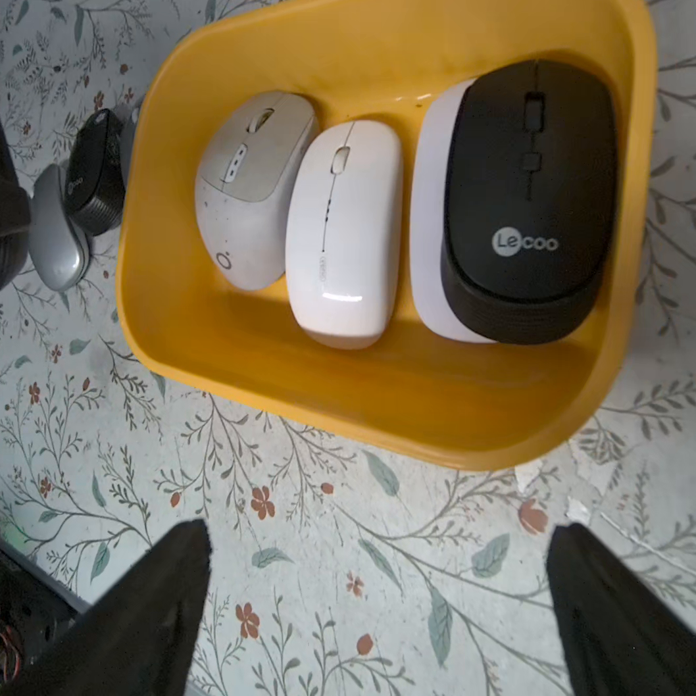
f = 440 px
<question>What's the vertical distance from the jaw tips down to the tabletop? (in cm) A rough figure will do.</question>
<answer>About 12 cm.</answer>
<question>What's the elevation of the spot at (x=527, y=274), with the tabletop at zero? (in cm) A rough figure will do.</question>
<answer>About 5 cm.</answer>
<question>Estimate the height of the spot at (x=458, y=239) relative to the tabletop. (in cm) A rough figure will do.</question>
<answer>About 6 cm.</answer>
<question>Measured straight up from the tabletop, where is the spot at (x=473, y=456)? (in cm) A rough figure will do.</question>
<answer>About 7 cm.</answer>
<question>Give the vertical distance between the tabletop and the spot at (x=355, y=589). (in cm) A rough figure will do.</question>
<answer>About 0 cm.</answer>
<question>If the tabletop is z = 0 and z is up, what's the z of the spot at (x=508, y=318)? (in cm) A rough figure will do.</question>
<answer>About 5 cm.</answer>
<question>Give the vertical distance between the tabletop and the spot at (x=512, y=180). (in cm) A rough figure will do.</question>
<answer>About 5 cm.</answer>
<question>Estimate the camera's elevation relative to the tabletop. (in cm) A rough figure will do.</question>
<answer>About 21 cm.</answer>
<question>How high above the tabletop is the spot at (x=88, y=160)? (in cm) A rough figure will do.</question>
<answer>About 3 cm.</answer>
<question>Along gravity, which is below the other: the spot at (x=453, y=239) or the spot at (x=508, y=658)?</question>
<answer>The spot at (x=508, y=658).</answer>
